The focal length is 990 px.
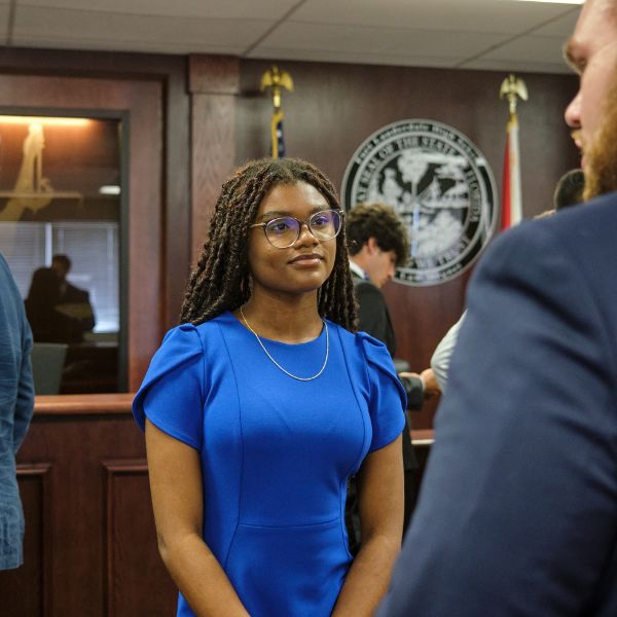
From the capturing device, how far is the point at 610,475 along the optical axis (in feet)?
1.75

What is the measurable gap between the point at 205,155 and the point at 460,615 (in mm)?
4746

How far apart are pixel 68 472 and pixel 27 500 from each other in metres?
0.17

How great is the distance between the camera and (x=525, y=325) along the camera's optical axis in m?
0.55

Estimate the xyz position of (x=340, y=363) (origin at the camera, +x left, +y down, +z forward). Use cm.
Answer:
(-5, 9, 168)

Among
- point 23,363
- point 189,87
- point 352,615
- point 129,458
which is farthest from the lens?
point 189,87

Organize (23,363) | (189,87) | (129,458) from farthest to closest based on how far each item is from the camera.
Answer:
(189,87) > (129,458) > (23,363)

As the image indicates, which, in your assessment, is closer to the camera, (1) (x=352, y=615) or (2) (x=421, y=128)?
(1) (x=352, y=615)

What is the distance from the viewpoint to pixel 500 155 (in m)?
5.71

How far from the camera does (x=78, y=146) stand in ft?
17.2

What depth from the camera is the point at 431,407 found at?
18.6 feet

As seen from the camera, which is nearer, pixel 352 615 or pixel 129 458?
pixel 352 615

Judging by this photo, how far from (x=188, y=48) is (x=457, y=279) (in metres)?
1.97

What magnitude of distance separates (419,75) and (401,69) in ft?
0.35

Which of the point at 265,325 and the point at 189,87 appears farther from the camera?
the point at 189,87

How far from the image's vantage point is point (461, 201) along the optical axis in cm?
566

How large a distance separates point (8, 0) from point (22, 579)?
2.36m

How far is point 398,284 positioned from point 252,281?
151 inches

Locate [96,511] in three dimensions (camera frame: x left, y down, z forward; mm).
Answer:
(736, 704, 3443)

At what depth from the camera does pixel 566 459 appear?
535 mm

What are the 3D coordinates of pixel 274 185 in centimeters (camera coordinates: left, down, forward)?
(6, -22, 176)

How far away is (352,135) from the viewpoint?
5488 millimetres

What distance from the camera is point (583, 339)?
54 centimetres
